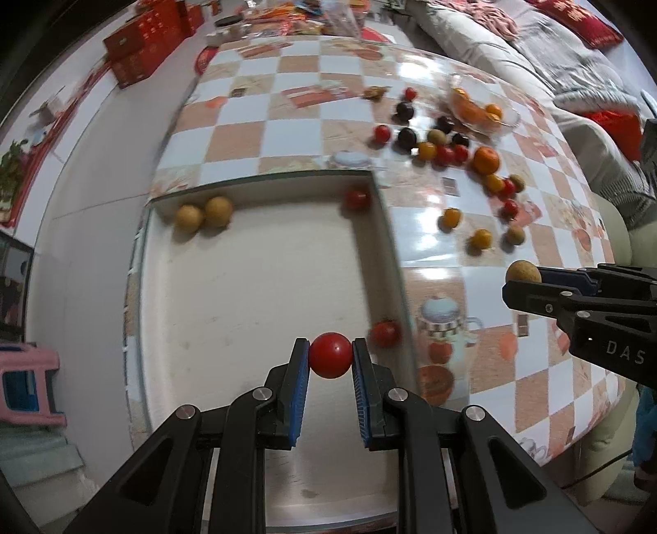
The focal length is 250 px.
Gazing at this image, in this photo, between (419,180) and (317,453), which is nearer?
(317,453)

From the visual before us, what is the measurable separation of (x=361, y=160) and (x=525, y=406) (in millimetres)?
334

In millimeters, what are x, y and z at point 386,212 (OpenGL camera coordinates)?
(44, 54, -194)

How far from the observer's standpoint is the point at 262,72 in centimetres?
28.6

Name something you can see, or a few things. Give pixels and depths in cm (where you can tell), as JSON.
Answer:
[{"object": "white tray", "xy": [246, 288], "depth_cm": 20.4}, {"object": "red cherry tomato", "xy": [331, 354], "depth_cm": 10.8}, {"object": "pink stool", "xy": [29, 382]}]

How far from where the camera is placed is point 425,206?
0.24 metres

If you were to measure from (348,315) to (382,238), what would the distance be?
0.07m

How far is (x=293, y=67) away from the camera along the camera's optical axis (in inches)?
11.56

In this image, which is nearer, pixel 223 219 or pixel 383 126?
pixel 223 219

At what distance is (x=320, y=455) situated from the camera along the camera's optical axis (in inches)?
6.71

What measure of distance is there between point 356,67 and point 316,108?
0.479ft

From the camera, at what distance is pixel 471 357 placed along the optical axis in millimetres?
208

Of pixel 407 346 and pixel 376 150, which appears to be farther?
pixel 376 150

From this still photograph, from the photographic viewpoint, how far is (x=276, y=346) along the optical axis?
7.58 inches

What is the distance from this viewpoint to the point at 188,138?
24.5 cm

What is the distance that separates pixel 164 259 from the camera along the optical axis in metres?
0.20

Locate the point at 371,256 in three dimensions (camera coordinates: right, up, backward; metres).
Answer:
(0.035, 0.021, -0.220)

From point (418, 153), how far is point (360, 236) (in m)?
0.13
